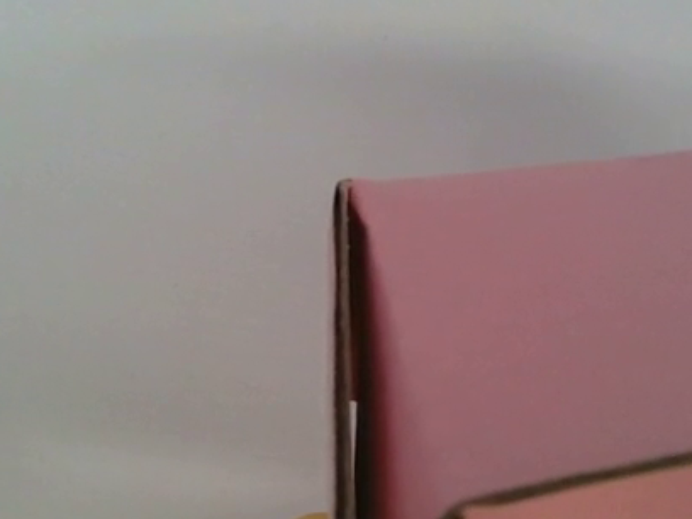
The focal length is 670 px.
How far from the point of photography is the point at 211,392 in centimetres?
22.3

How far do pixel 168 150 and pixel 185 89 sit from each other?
0.027 metres

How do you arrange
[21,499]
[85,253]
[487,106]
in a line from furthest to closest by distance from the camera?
[487,106], [85,253], [21,499]

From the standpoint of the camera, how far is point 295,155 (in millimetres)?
261

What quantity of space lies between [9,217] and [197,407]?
92 millimetres

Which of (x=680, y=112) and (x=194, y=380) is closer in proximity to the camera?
(x=194, y=380)

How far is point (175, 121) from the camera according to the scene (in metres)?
0.256

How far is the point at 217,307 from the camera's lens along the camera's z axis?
0.767 feet

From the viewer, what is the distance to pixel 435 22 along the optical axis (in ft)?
0.975

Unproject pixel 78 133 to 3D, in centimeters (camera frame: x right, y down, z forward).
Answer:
(-9.6, -4.5, 24.6)

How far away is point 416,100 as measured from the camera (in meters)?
0.281

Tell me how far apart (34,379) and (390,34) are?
0.639 ft

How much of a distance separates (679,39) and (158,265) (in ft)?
0.879

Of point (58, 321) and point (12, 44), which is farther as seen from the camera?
point (12, 44)

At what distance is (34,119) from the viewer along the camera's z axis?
0.803 ft

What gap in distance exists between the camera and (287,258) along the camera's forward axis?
0.245 m

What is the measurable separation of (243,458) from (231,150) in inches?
4.49

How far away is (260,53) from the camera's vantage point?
0.273 metres

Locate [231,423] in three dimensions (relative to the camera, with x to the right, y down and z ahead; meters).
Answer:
(-0.038, 0.055, 0.221)

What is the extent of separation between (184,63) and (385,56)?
8.3 centimetres

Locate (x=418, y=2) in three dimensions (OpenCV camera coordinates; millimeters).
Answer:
(32, -112, 299)

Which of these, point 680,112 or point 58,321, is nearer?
point 58,321

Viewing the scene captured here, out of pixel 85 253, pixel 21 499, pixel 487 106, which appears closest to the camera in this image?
pixel 21 499
